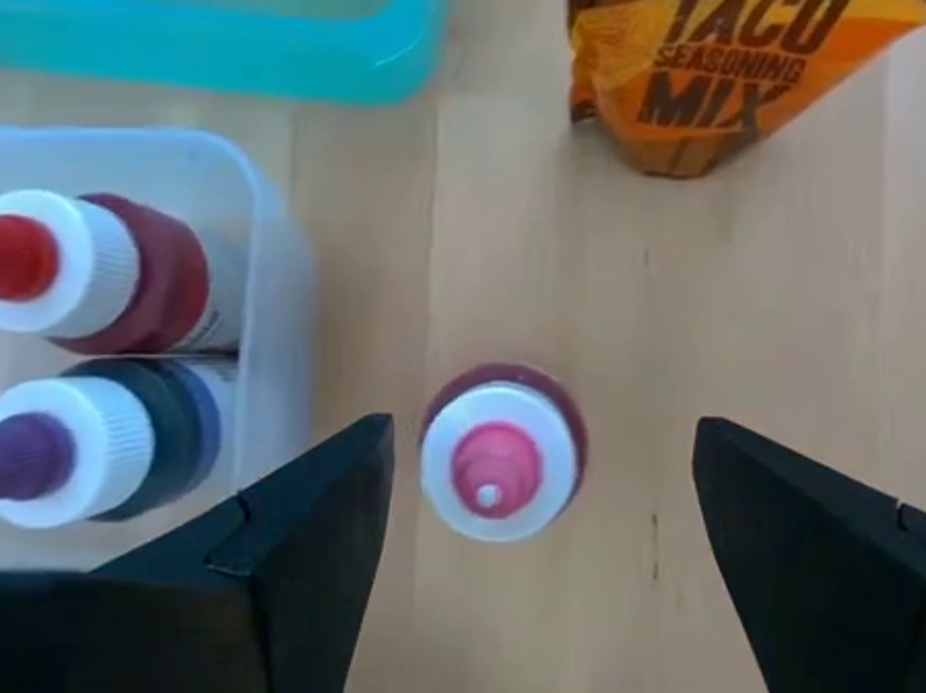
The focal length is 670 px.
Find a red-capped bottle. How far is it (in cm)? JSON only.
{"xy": [42, 260], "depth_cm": 11.8}
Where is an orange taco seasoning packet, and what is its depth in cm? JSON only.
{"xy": [745, 44], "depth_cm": 13.9}
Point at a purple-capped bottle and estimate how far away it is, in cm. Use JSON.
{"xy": [50, 448], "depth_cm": 11.6}
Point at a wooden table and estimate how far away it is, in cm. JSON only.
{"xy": [805, 304], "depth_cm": 20.5}
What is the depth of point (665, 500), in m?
0.206
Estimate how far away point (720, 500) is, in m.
0.096
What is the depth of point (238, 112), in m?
0.221
